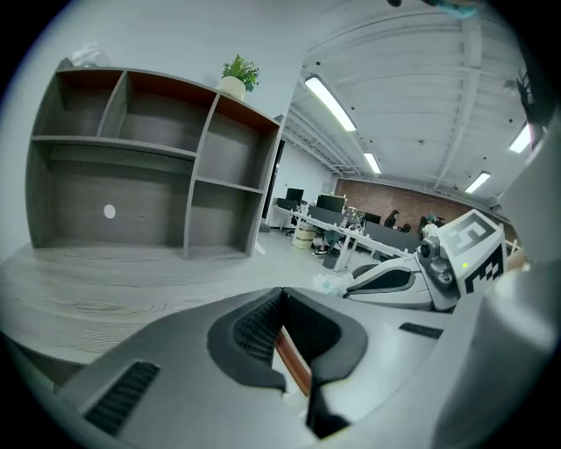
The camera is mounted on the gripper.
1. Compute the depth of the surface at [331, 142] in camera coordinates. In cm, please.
approximately 306 cm
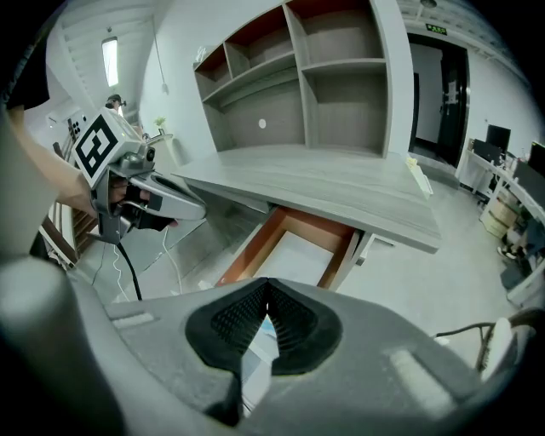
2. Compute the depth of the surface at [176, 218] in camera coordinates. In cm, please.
approximately 14 cm
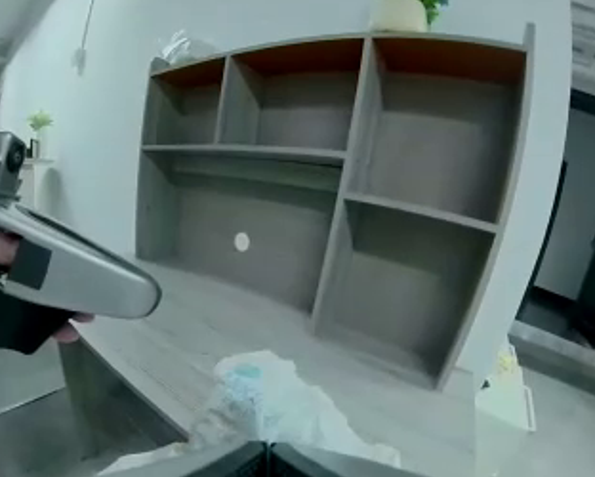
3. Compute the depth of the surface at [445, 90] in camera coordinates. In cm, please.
approximately 51 cm
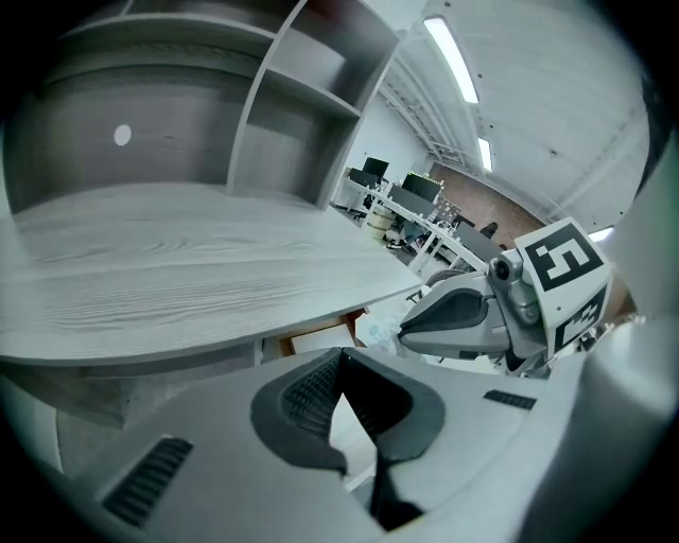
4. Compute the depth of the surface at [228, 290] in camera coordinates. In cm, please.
approximately 12 cm
